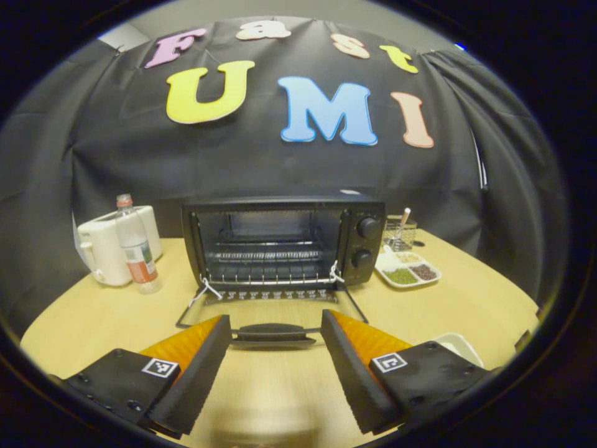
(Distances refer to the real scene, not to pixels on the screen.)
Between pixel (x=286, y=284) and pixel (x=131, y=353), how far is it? 35 centimeters.
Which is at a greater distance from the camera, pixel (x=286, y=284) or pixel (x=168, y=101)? Pixel (x=168, y=101).
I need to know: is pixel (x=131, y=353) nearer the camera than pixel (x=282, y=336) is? Yes.
